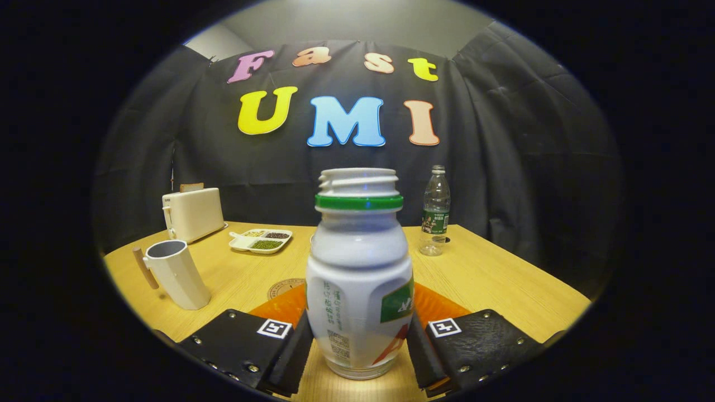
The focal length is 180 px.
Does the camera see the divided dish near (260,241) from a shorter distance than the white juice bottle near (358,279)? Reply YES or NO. NO
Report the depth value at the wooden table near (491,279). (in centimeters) 25.1 centimeters
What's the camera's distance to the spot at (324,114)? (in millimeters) 737 millimeters
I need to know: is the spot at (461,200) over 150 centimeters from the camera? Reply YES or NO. NO
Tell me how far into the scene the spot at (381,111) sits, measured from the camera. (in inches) 30.2 inches
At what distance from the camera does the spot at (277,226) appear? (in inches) 23.9 inches
